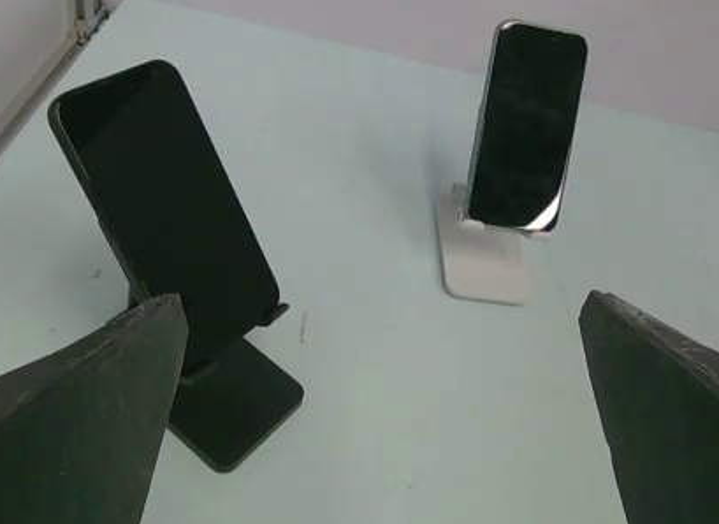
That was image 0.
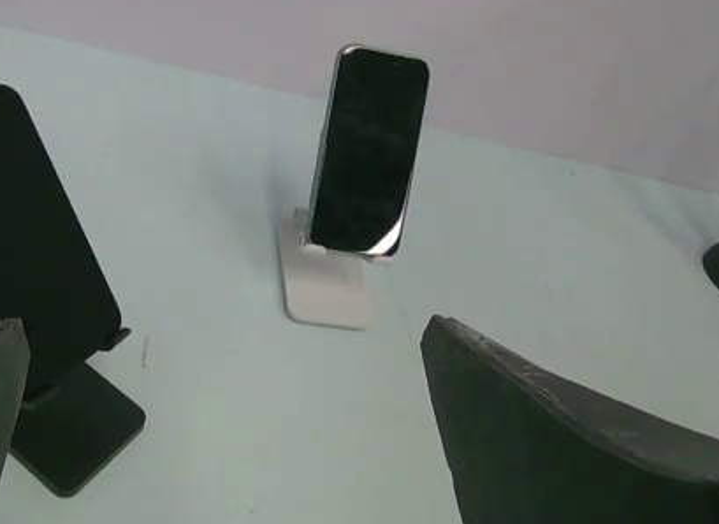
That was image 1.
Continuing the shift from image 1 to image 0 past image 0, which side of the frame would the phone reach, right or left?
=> Right
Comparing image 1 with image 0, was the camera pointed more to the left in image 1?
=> No
